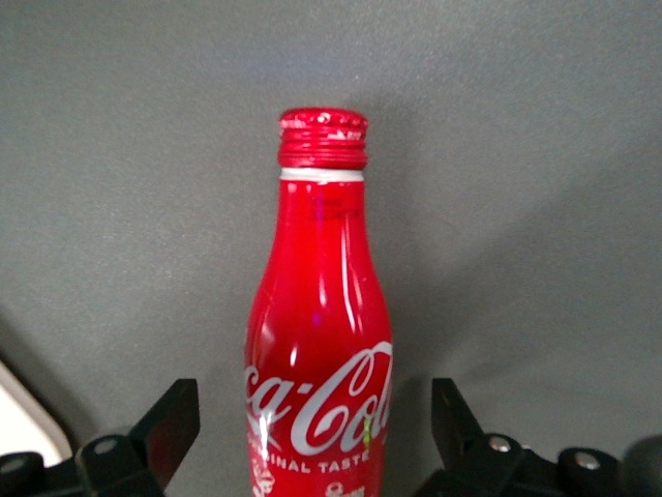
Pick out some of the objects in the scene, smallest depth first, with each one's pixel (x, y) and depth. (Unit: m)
1. red coca-cola bottle: [319, 346], 0.110 m
2. white plastic object: [25, 425], 0.178 m

